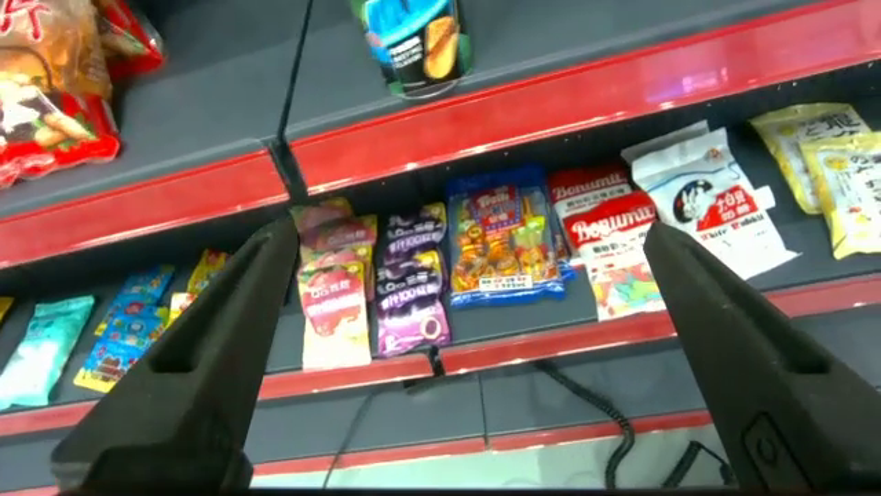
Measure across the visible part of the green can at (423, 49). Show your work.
Actual span ≈ 6.3 cm
Edges: (370, 49), (470, 49)
Span in pixels = 470 − 370 = 100 px
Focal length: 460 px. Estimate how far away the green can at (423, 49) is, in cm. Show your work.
Depth = focal length × actual span ÷ span in pixels = 460 × 6.3 ÷ 100 = 29.0 cm
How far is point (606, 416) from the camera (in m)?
0.917
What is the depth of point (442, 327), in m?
0.668
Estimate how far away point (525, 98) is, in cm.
29.2
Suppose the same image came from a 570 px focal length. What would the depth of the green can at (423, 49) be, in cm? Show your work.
Depth = focal length × actual span ÷ span in pixels = 570 × 6.3 ÷ 100 = 35.9 cm
